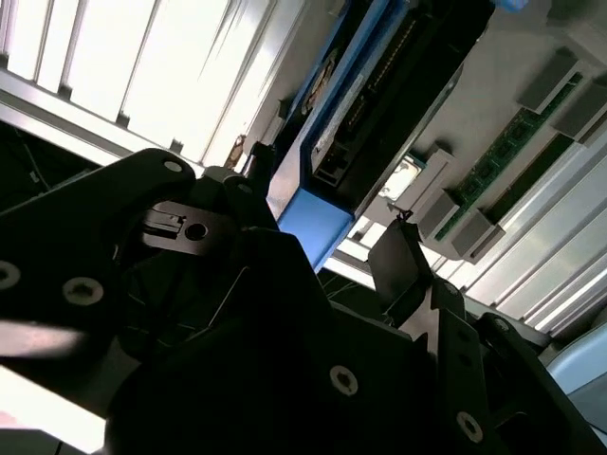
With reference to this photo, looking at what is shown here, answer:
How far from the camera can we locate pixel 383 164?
0.117 m

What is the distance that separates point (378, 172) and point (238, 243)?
0.170 feet

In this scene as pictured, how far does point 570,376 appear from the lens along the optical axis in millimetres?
361

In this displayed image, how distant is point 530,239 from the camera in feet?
1.050

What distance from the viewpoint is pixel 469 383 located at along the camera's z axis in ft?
0.257

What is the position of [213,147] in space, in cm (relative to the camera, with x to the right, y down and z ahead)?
(-6.4, -5.7, 27.4)

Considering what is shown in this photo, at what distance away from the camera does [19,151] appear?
3.642ft

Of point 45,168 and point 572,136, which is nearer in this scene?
point 572,136

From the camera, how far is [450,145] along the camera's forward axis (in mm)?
267

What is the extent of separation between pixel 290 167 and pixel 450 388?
9.2 centimetres

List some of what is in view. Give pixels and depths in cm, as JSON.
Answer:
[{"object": "disk", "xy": [317, 213], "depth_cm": 12.1}]

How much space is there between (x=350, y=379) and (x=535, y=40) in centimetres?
26.1

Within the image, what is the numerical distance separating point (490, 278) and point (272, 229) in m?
0.304

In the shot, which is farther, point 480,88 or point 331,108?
point 480,88

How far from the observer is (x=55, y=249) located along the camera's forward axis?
6.5 cm

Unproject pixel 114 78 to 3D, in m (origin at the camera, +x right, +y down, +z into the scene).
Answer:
(-0.125, -0.098, 0.248)

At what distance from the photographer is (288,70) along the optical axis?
0.796ft

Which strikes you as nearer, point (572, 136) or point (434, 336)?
point (434, 336)
